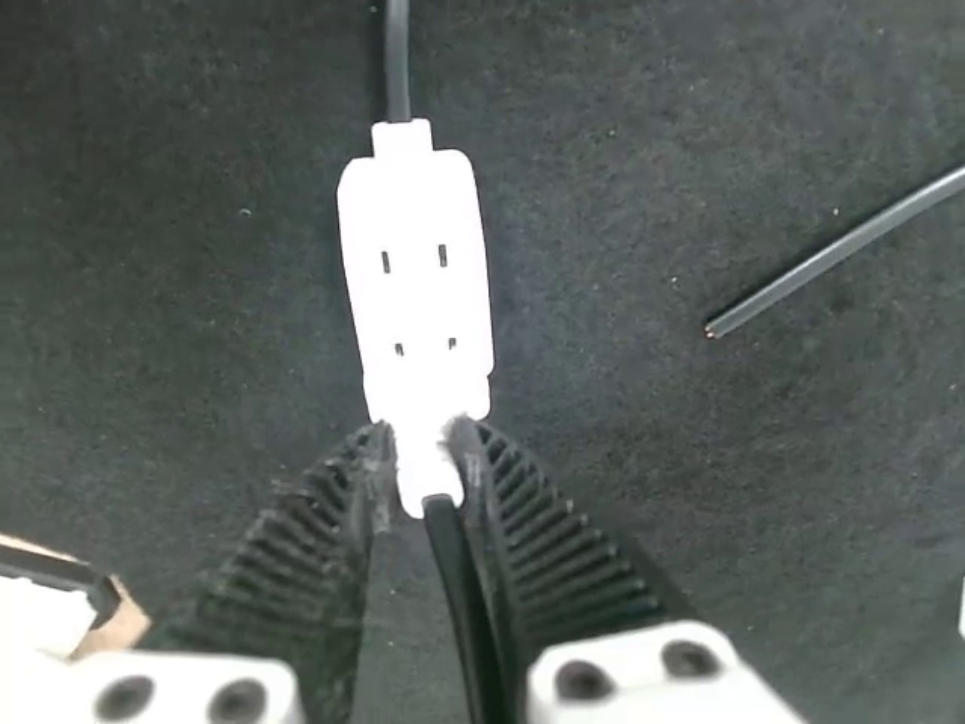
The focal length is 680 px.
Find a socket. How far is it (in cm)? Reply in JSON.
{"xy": [415, 272], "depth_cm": 14.2}
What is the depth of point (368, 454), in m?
0.12
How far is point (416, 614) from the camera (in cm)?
20.7
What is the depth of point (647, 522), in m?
0.19
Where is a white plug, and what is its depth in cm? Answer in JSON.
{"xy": [430, 480], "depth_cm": 13.0}
